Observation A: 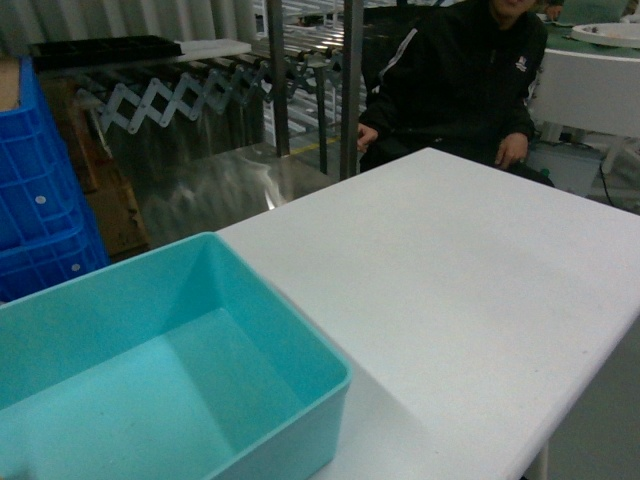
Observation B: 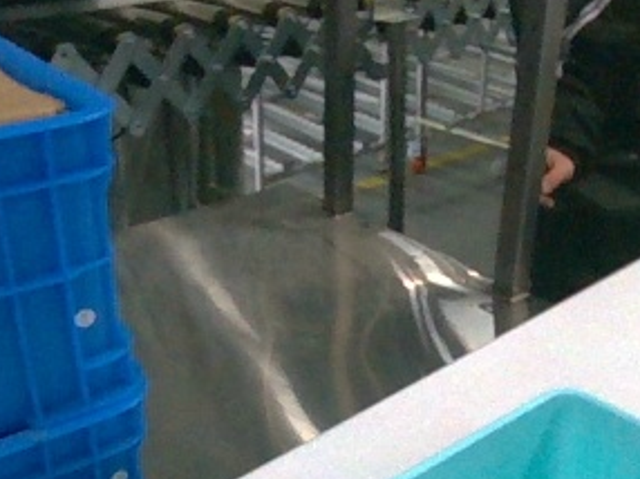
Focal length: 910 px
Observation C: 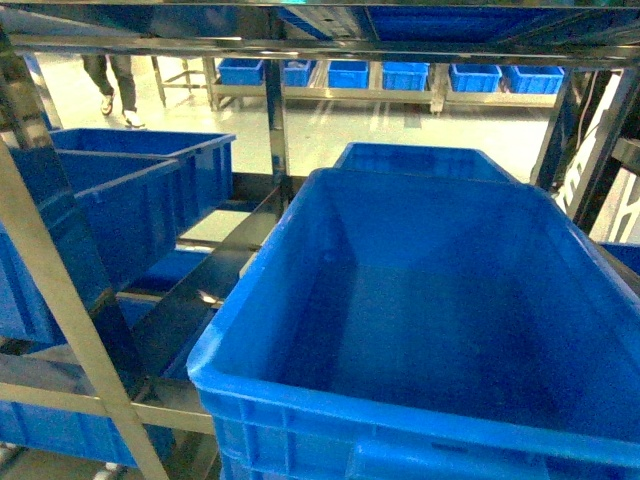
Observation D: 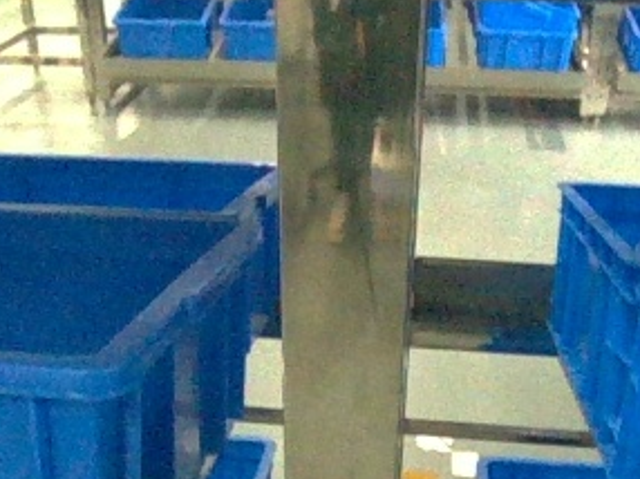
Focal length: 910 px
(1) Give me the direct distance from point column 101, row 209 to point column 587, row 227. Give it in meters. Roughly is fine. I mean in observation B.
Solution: That's roughly 1.0m.
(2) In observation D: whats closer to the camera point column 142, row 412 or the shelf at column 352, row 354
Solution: It looks like the shelf at column 352, row 354 is nearer.
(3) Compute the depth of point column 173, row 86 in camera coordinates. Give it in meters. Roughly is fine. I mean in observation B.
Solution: It's roughly 1.6m from the lens.
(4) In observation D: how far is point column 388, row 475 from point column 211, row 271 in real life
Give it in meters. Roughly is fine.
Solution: About 0.3m apart.
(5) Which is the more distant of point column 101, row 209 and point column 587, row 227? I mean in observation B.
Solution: It would be point column 587, row 227.
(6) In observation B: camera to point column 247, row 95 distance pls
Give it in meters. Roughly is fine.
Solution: It's about 1.6m away.
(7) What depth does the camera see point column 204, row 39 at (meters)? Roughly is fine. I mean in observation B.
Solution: I'd say 1.6m.
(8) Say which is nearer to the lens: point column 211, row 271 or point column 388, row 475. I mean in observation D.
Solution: Point column 388, row 475, by the look of it.
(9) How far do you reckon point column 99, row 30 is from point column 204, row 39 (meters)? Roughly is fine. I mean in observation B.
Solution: Close to 0.2m.
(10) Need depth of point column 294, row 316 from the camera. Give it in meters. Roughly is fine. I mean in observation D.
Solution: Somewhere near 0.3m.
